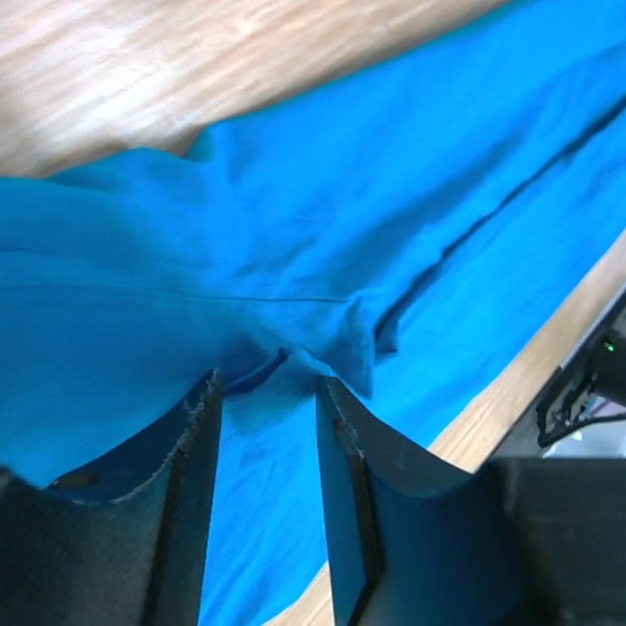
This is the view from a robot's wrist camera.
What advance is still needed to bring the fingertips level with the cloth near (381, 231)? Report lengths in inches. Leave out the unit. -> 2.9
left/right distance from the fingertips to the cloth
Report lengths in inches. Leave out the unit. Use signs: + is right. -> 1.7
